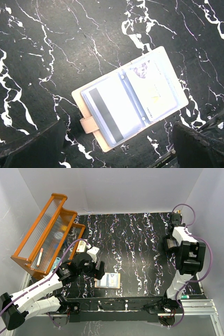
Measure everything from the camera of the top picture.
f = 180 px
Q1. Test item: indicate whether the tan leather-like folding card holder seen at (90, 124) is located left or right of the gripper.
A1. Left

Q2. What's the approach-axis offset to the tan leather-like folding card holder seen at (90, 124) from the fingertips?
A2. About 59 millimetres

